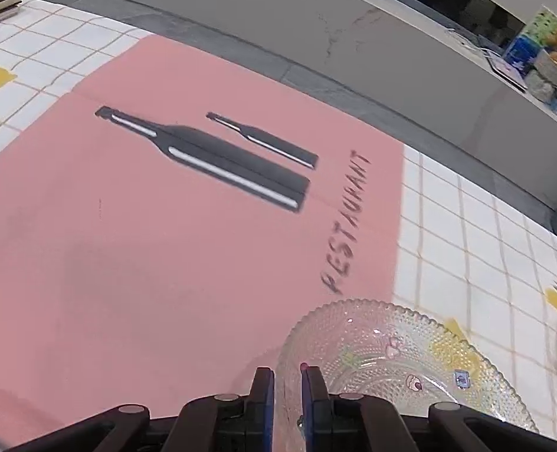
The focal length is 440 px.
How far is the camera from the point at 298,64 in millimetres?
1448

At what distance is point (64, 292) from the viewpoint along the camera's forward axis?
22.4cm

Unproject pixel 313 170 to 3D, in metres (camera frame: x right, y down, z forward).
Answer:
(0.029, -0.047, 0.369)

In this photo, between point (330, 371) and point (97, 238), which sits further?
point (97, 238)

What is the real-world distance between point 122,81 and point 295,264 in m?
0.230

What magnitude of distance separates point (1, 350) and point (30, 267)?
0.054 meters

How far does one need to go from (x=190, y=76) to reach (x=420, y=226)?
0.846 ft

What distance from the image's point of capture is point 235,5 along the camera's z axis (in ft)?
4.429

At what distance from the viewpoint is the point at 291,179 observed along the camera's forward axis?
352 millimetres

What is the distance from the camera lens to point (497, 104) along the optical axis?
4.384 ft

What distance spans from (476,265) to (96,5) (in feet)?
4.924

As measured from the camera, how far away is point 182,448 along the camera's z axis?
0.075m

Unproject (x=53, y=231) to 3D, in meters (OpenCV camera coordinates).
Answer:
(-0.137, 0.001, 0.246)

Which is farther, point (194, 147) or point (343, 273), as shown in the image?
point (194, 147)

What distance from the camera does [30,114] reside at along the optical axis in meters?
0.304

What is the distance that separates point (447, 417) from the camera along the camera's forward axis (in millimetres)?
87

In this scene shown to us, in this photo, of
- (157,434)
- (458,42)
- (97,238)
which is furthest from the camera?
(458,42)

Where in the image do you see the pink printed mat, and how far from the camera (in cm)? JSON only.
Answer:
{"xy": [150, 257], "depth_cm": 25.9}
